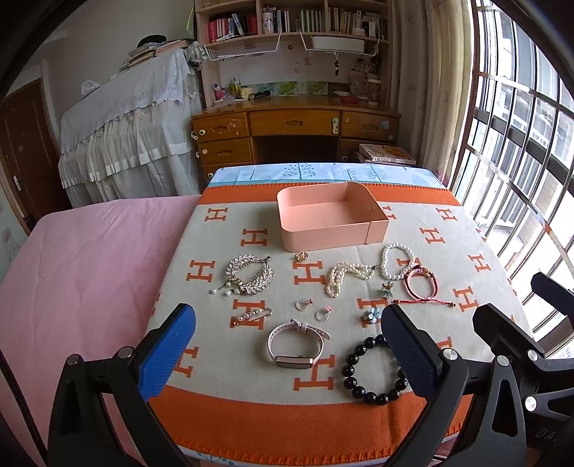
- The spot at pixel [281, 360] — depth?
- 21.6 cm.
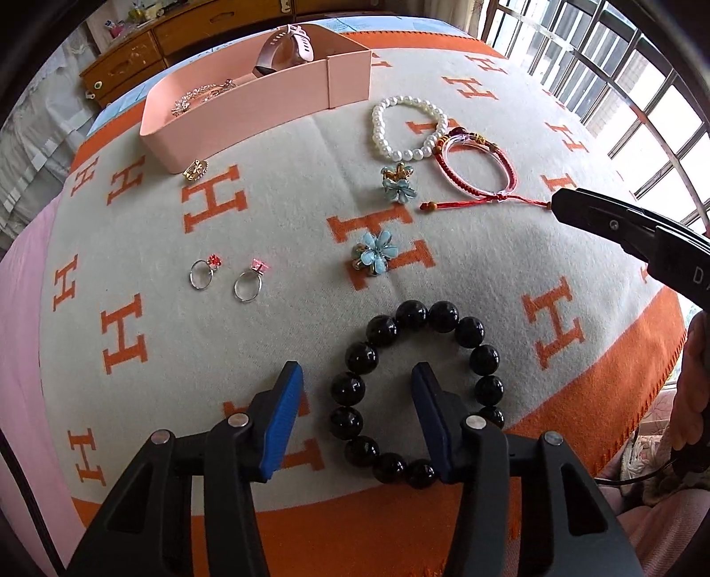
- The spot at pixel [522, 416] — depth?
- 11.7 cm.
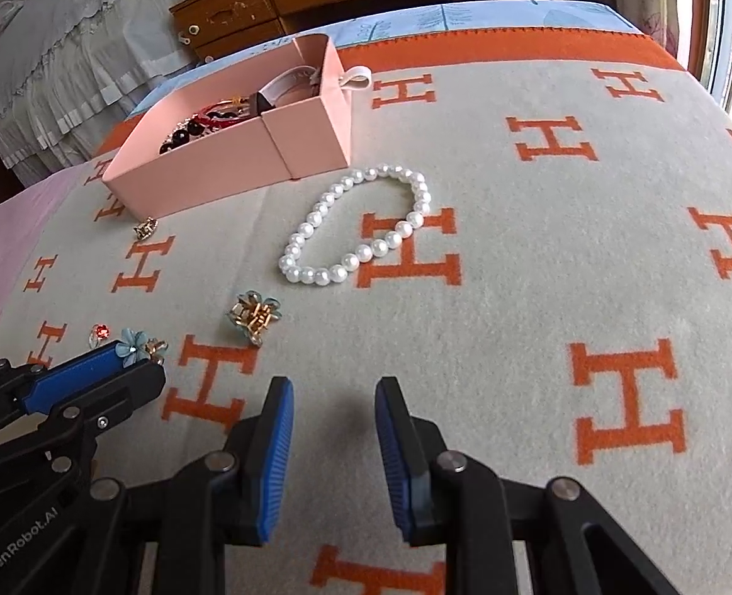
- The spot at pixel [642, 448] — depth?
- 10.0 cm.
